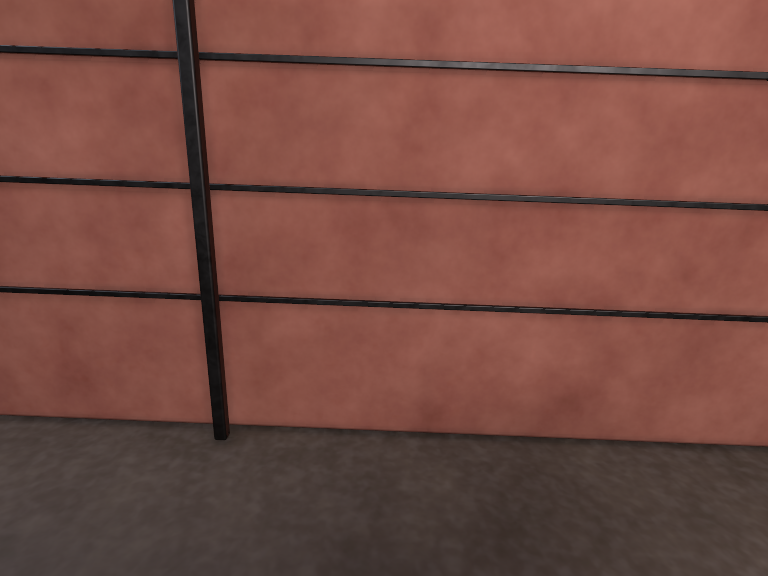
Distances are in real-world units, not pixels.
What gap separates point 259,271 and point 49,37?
965 millimetres

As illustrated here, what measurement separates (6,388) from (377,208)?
165.8 centimetres

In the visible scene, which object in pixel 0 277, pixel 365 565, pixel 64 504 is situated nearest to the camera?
pixel 365 565

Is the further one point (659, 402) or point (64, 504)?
point (659, 402)

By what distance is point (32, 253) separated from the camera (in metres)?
1.568

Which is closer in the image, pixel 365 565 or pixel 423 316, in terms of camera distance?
pixel 365 565

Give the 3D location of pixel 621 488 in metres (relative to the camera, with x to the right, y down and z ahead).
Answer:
(0.831, 0.702, 1.514)

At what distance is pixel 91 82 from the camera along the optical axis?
139.4 centimetres

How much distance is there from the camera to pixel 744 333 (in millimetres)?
1609

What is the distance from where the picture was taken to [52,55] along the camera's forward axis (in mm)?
1373

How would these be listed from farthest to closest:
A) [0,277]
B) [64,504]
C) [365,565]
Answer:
[0,277] > [64,504] > [365,565]

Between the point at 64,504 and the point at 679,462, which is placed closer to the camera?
the point at 64,504

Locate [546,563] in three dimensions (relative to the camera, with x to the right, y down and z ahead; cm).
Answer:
(45.9, 77.9, 122.2)

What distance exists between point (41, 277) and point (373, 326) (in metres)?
1.238

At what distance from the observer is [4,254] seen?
5.153ft

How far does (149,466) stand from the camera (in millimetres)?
1535

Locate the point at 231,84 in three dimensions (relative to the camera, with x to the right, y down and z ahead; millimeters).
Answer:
(-490, -654, 1389)

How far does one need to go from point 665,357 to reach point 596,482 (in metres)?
0.541

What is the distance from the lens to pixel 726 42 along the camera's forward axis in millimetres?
1328

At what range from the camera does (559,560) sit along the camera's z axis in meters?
1.233

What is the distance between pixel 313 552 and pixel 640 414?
52.69 inches

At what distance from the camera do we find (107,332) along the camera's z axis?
1655mm

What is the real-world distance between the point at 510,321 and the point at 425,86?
871 mm
